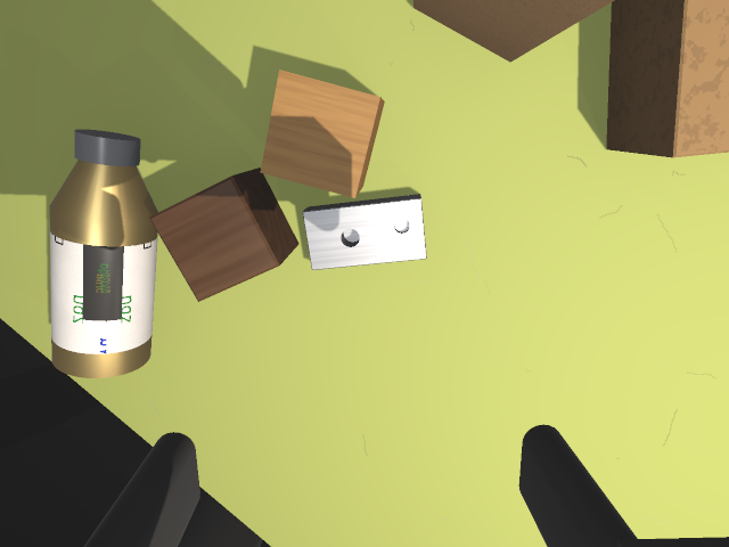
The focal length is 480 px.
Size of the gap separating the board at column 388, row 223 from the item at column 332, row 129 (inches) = 0.3
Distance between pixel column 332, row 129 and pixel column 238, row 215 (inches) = 2.4
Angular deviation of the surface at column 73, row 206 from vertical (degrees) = 62
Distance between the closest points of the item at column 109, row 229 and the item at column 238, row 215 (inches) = 0.4
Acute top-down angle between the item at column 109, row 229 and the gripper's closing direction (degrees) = 79
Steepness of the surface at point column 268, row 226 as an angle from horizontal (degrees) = 90
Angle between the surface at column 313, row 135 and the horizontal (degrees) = 0
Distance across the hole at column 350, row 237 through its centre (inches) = 0.4
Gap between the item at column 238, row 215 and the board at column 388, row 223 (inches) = 0.3
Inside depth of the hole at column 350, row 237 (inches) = 0.5
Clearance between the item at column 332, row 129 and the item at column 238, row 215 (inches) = 0.5
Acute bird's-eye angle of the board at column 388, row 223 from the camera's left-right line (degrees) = 7
